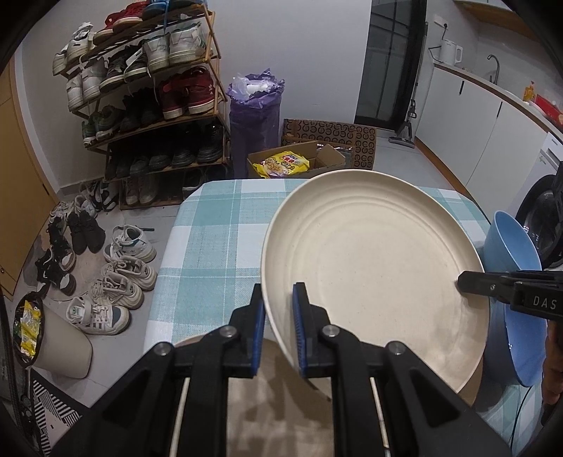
In this picture, how far from the camera is the table at (210,246)? approx. 29.0 cm
Estimate the camera's range to the lifted plate at (372,266). approx. 15.3 cm
What's the distance between pixel (272,115) and the lifted plate at (372,266)? approx. 71.7 cm
